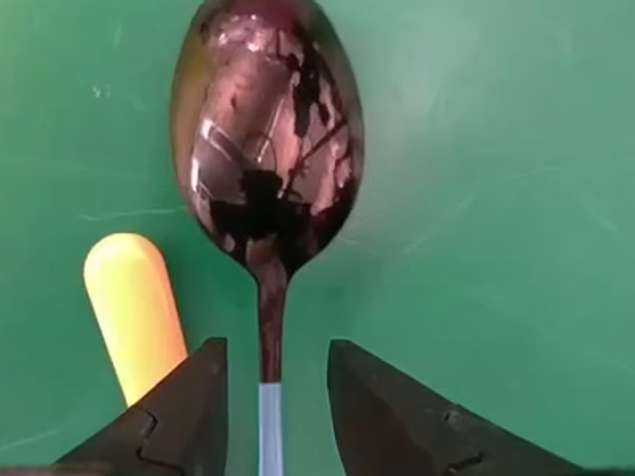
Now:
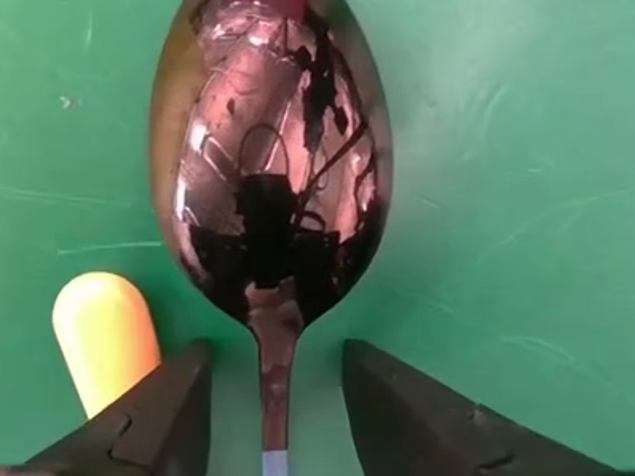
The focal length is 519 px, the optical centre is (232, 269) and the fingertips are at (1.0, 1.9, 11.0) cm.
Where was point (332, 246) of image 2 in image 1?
[313, 213]
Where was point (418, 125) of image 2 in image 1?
[386, 115]
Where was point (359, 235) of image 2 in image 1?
[336, 206]
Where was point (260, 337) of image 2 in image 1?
[258, 279]
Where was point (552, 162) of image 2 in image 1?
[494, 146]
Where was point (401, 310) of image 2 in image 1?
[372, 265]
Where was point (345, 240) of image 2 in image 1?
[324, 209]
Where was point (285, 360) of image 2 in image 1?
[279, 296]
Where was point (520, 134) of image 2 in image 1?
[468, 124]
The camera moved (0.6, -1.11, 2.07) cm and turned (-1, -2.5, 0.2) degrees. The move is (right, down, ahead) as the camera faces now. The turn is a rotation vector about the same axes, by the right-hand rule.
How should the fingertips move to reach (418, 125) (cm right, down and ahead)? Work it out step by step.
In image 1: (386, 115)
Lens distortion: small
Corrected for the turn = (386, 115) rotated by (1, 2.5, -0.2) degrees = (411, 102)
Shift in y = 102 - 125 = -23 px
Pixels from centre = 102 - 269 = -167 px
Depth = (focal length * move down - pixels from centre * move ahead) / shift = (519 * (-1.11) - (-167) * 2.07) / (-23) = (-576.09 - (-345.69)) / (-23) = -230.4 / (-23) = 10.0 cm
Right of the camera = (x - centre x) * depth / focal length = (418 - 232) * 10.0 / 519 = 3.6 cm
Down from the camera = (y - centre y) * depth / focal length = (125 - 269) * 10.0 / 519 = -2.8 cm
From the fingertips = (right, down, depth) - fingertips = (3.6, -2.8, 10.0) - (1.0, 1.9, 11.0) = (2.6, -4.7, -1.0) cm
Between the fingers? no
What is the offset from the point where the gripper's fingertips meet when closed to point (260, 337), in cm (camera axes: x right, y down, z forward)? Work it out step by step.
In image 1: (258, 279)
Lens distortion: small
Corrected for the turn = (258, 279) rotated by (1, 2.5, -0.2) degrees = (281, 270)
Shift in y = 270 - 337 = -67 px
Pixels from centre = 270 - 269 = 1 px
Depth = (focal length * move down - pixels from centre * move ahead) / shift = (519 * (-1.11) - 1 * 2.07) / (-67) = (-576.09 - 2.07) / (-67) = -578.16 / (-67) = 8.6 cm
Right of the camera = (x - centre x) * depth / focal length = (260 - 232) * 8.6 / 519 = 0.5 cm
Down from the camera = (y - centre y) * depth / focal length = (337 - 269) * 8.6 / 519 = 1.1 cm
From the fingertips = (right, down, depth) - fingertips = (0.5, 1.1, 8.6) - (1.0, 1.9, 11.0) = (-0.5, -0.8, -2.4) cm
Between the fingers? maybe
